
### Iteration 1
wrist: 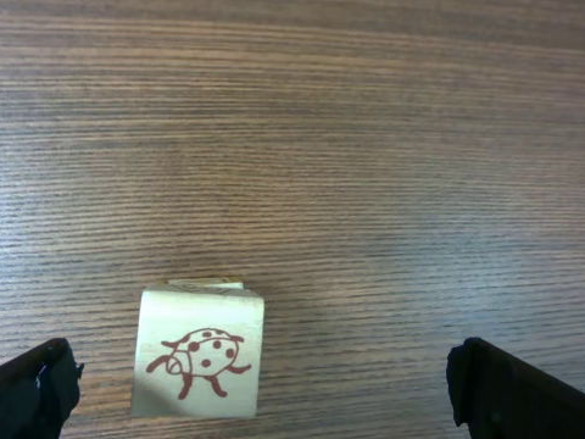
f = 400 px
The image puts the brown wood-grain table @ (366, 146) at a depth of 0.18 m.
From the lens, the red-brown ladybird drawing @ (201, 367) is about 0.09 m away.
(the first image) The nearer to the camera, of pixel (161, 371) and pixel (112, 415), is pixel (161, 371).

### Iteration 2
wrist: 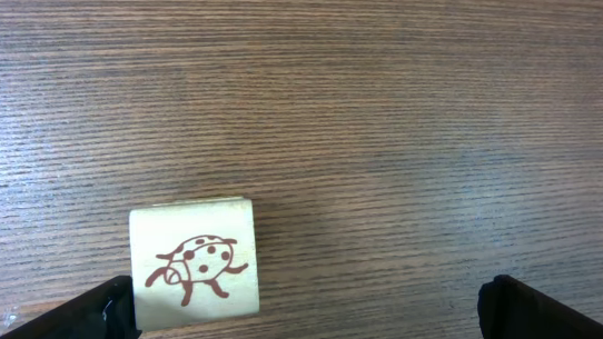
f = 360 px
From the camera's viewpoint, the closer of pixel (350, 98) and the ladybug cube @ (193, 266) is the ladybug cube @ (193, 266).
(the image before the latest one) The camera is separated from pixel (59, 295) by 0.14 m.
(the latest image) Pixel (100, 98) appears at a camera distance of 0.15 m.
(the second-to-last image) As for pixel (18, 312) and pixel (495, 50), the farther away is pixel (495, 50).
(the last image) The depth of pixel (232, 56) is 0.16 m.
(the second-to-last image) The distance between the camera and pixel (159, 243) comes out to 0.15 m.
